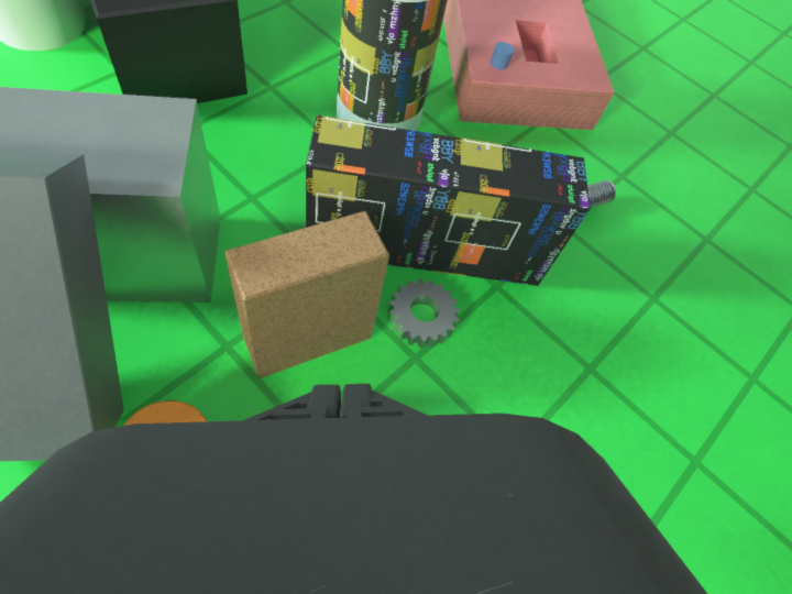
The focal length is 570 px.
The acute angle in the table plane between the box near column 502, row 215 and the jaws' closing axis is 6°.
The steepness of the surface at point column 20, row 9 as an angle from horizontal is 84°.
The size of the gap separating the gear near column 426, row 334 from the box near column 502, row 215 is 0.4 in.
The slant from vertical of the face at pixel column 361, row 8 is 0°.
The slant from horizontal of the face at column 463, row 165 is 0°.
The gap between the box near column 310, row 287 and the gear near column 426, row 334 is 0.4 in.
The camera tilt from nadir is 31°.
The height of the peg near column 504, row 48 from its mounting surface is 0.4 in.
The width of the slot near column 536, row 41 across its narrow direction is 0.8 in.
